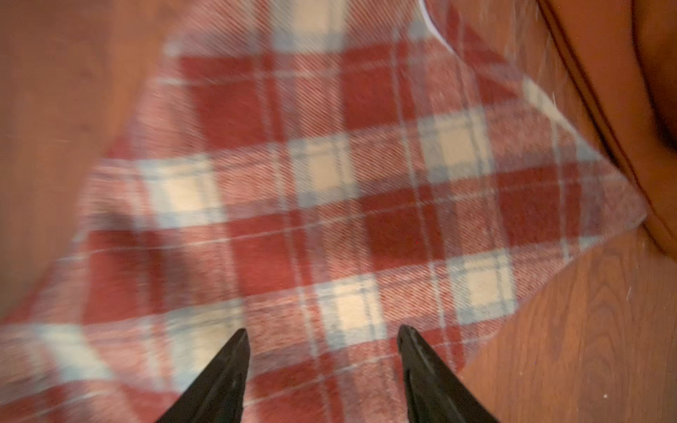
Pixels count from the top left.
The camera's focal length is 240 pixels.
How far must the end effector travel sideways and vertically to aim directly at the cloth @ (344, 181)?
a: 0.8cm to the right; 2.8cm up
b: 0.8cm to the right; 2.8cm down
Answer: a
how far ahead along the gripper direction is the cloth @ (344, 181)
a: 10.2cm
b: 18.9cm
Answer: a
